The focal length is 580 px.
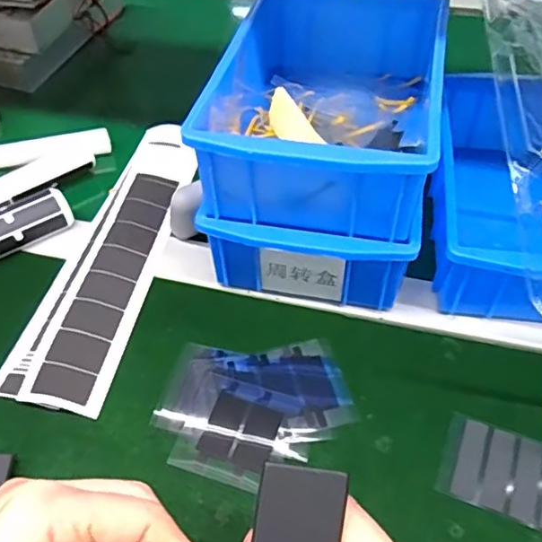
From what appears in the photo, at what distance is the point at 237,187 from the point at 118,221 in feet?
0.472

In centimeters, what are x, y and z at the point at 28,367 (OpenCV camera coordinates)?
(-15.0, 6.0, 35.1)

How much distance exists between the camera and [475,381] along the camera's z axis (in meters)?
0.350

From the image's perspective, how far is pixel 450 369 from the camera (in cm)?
35.6

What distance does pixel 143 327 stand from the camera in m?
0.384

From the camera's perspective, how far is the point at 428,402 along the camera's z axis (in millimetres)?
339

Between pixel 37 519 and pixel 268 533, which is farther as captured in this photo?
pixel 268 533

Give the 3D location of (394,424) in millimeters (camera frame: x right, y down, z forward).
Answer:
(71, 89, 331)

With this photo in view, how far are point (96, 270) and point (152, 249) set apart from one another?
0.143 ft

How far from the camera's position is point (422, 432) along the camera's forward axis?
1.073 ft

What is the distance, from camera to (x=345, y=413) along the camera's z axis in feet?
1.105

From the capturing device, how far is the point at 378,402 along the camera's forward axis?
1.120 feet

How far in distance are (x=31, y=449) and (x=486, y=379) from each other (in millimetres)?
274

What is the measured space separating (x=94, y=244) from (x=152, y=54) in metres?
0.388

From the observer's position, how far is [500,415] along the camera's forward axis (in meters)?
0.333

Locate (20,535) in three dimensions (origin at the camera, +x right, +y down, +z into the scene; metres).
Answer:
(-0.083, 0.087, 0.186)

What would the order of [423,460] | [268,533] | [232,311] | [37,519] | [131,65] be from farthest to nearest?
[131,65], [232,311], [423,460], [268,533], [37,519]

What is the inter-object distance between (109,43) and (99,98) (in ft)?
0.208

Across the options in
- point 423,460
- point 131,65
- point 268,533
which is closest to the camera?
point 268,533

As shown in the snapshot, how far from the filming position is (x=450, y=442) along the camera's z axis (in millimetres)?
322

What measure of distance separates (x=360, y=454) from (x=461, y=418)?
0.209 ft

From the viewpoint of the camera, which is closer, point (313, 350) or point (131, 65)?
point (313, 350)

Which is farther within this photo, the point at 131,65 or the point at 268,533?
the point at 131,65
